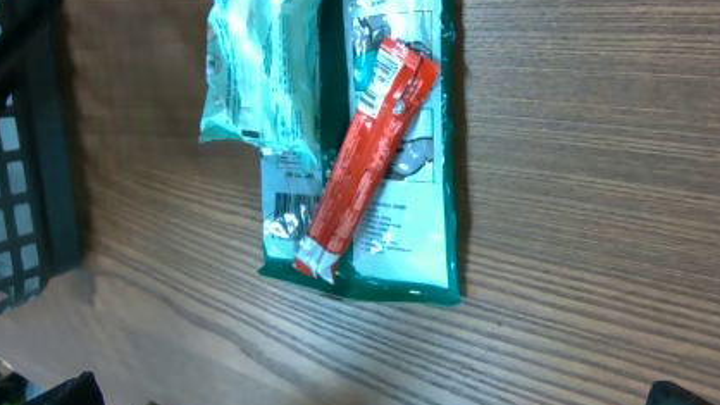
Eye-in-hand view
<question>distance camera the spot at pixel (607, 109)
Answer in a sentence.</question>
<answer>The camera sees the spot at pixel (607, 109) at a depth of 24.7 centimeters.</answer>
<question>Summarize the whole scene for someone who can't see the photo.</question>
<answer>A slim red packet lies diagonally across a larger flat green and silver packet on a brown wood-grain surface, with a teal wrapped package beside it at the top. Part of a dark basket-like object with a grid of openings shows at the left edge, and dark gripper tips show near the bottom corners.</answer>
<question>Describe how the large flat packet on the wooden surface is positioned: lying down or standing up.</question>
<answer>Lying down</answer>
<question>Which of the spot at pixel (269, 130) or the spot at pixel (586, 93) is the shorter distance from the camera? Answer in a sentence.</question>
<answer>When the spot at pixel (269, 130) and the spot at pixel (586, 93) are compared by distance to the camera, the closer is the spot at pixel (586, 93).</answer>
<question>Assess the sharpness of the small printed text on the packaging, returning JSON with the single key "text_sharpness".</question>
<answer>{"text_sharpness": "blurry"}</answer>
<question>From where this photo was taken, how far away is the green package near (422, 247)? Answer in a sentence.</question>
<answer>The green package near (422, 247) sits 30.5 centimeters from the camera.</answer>
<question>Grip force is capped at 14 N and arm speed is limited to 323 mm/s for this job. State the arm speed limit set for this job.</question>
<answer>The arm speed is limited to 323 mm/s.</answer>
